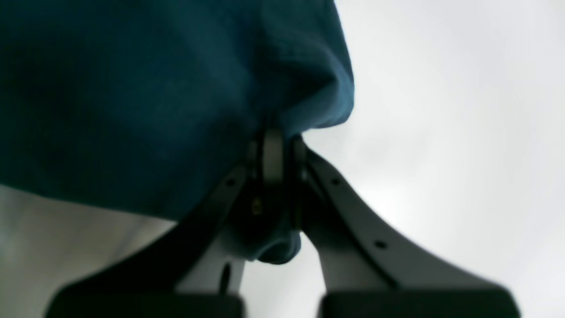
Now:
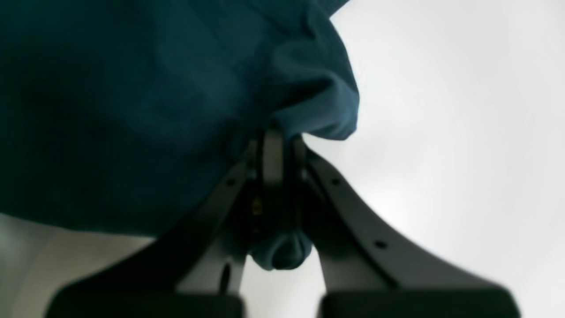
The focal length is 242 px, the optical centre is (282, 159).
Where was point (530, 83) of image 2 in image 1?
[545, 50]
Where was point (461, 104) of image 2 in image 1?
[471, 71]
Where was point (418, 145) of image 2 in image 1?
[425, 112]
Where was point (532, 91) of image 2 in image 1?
[545, 59]
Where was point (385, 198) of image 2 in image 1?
[388, 168]
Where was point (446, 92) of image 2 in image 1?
[457, 56]
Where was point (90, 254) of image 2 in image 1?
[75, 220]
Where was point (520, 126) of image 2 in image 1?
[531, 96]
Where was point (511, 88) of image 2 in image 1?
[525, 55]
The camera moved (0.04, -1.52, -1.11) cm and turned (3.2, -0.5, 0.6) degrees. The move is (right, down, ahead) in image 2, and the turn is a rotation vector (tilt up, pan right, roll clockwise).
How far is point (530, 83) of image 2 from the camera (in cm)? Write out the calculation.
In image 1: (545, 50)
Lens distortion: too large to triangulate
Depth ≈ 22.3 cm
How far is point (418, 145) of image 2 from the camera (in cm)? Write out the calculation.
In image 1: (425, 112)
Lens distortion: small
With the camera's turn undone = (425, 112) rotated by (-3.2, 0.5, -0.6) degrees = (426, 124)
Disparity in y = 124 - 145 = -21 px
Pixels from centre = 124 - 159 = -35 px
Depth = (focal length × move down - pixels from centre × move ahead) / disparity = (242 × (-1.52) - (-35) × (-1.11)) / (-21) = (-367.84 - 38.85) / (-21) = -406.69 / (-21) = 19.4 cm
